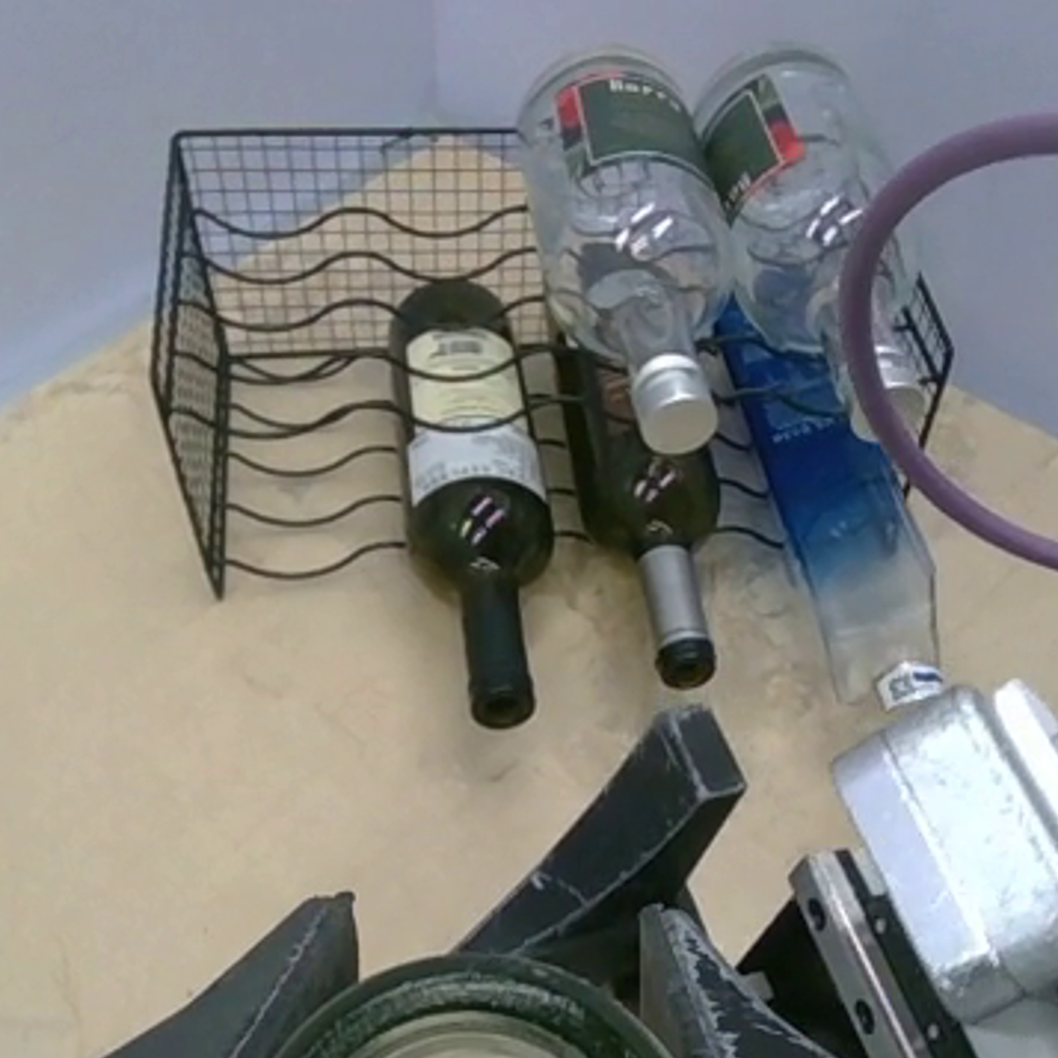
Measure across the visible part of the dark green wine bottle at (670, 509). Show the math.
True size ≈ 7.0 cm
Endpoints: (585, 525), (719, 501)
Apparent size = √((719 - 585)² + (525 - 501)²) = 136 px
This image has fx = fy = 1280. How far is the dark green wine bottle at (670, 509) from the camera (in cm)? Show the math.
Distance from the camera = focal length · true size / apparent size = 1280 · 7.0 / 136 = 65.9 cm
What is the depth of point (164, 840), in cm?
58.9
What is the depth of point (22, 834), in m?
0.586
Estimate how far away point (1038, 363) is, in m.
0.790
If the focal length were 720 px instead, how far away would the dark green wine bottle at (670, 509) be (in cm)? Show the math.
Distance from the camera = focal length · true size / apparent size = 720 · 7.0 / 136 = 37.1 cm
